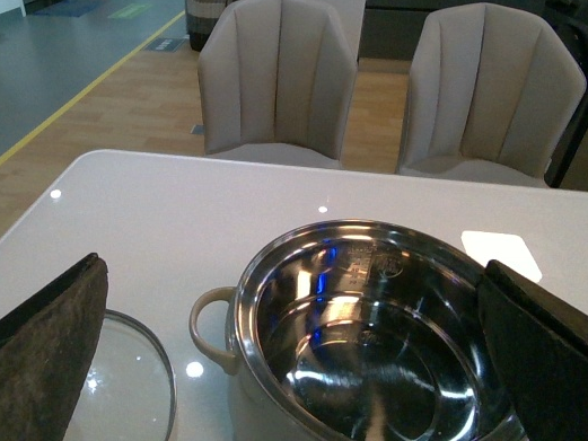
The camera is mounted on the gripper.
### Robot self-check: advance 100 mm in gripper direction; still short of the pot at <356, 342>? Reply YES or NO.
YES

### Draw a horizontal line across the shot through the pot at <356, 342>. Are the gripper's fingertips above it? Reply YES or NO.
YES.

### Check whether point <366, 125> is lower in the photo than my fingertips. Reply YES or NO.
NO.

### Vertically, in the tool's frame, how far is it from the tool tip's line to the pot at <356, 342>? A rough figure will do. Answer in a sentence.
The TCP, moving up or down in the tool frame to center on the pot at <356, 342>, needs to go 296 mm down.

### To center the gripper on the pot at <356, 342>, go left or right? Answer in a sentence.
From the hand's current position, the pot at <356, 342> is to the right.

